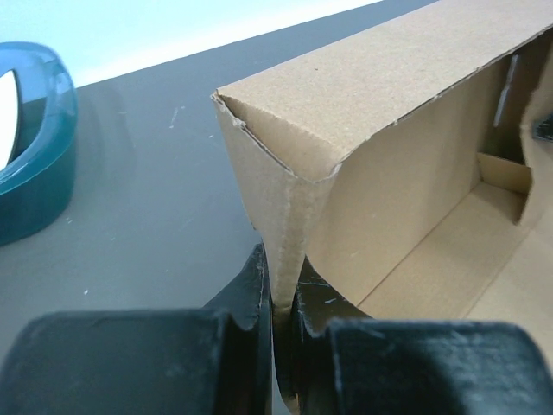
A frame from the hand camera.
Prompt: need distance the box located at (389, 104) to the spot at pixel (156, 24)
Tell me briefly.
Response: Looks like 49.1cm.

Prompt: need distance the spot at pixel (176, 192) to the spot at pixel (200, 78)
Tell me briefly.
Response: Looks like 20.5cm.

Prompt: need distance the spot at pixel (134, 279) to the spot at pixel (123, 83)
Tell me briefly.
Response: Looks like 31.0cm.

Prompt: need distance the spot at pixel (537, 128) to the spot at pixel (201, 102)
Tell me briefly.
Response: Looks like 35.2cm.

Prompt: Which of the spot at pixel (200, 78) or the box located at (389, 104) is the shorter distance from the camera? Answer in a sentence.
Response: I'd say the box located at (389, 104).

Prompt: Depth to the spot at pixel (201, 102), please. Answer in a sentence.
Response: I'd estimate 43.1cm.

